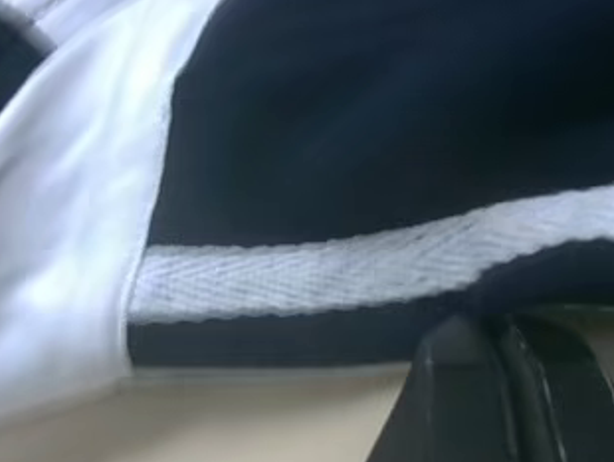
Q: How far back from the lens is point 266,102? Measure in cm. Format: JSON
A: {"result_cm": 11}
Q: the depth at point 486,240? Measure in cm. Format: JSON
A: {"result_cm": 9}
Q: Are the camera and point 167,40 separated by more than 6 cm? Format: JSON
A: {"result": true}
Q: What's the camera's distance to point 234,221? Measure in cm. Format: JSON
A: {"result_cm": 11}
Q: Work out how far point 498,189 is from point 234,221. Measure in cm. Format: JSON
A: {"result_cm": 4}
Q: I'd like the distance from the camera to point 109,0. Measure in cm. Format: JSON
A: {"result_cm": 15}
